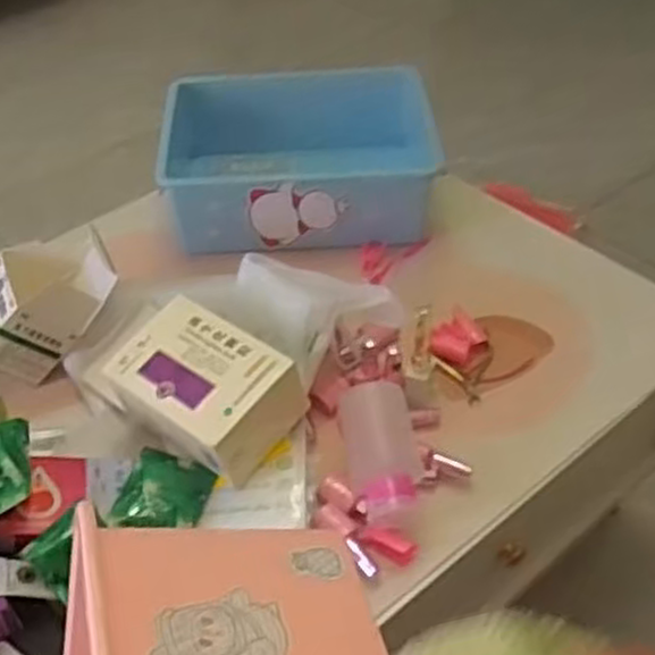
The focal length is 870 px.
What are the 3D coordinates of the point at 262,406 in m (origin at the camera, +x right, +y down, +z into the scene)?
(-0.053, 0.065, 0.715)

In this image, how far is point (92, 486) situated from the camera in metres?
0.716

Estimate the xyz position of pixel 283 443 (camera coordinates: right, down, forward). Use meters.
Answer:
(-0.039, 0.102, 0.766)

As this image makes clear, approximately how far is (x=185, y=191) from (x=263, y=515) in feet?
1.296

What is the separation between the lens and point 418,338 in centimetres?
79.9

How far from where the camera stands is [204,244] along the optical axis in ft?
3.196

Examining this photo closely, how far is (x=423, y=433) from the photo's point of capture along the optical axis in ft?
2.688

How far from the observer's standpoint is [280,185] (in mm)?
952

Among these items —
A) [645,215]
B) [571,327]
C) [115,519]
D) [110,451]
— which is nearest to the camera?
[115,519]

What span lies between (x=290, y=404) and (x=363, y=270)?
0.899ft

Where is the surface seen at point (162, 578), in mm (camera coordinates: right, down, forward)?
(-60, 91, 313)

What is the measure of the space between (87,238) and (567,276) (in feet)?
1.650

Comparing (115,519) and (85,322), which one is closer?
(115,519)

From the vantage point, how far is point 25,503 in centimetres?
68.4

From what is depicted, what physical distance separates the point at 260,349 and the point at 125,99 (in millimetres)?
1435

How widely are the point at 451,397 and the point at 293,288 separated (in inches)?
7.24

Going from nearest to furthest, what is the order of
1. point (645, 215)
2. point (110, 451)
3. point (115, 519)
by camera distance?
1. point (115, 519)
2. point (110, 451)
3. point (645, 215)

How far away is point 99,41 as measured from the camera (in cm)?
261.0

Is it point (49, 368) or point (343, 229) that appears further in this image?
point (343, 229)

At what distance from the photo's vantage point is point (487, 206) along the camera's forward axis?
1033 mm

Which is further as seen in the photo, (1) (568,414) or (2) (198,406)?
(1) (568,414)

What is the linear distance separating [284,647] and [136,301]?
1.980ft

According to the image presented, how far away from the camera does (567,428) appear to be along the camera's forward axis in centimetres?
85.6
